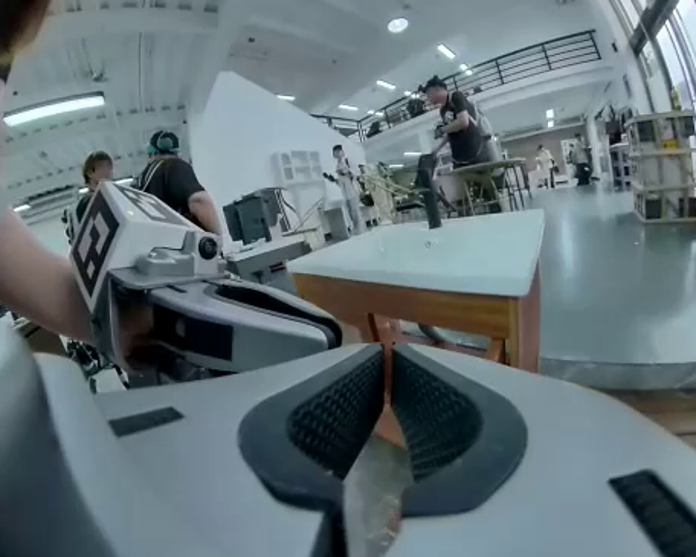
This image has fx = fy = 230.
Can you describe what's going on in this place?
This is a large, bright indoor space with a high white ceiling, a railed upper level and tall windows on one side. Several people are standing around among tables and equipment, and a white-topped table sits in the middle of the view. Grey grippers with dark, textured pads fill the foreground, one of them next to a block with black-and-white markers.
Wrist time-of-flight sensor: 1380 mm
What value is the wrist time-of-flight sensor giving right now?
1380 mm.
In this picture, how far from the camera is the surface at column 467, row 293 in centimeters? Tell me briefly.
It's roughly 29.5 cm from the lens.
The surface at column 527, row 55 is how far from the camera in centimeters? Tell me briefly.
Estimated at 275.2 cm.
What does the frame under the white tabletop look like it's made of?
It looks like it's made of wood.
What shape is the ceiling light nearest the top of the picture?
Round.
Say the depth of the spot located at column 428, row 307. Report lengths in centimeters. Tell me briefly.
Somewhere near 36.0 cm.
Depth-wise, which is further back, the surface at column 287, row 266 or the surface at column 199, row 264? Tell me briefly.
The surface at column 287, row 266 is further.
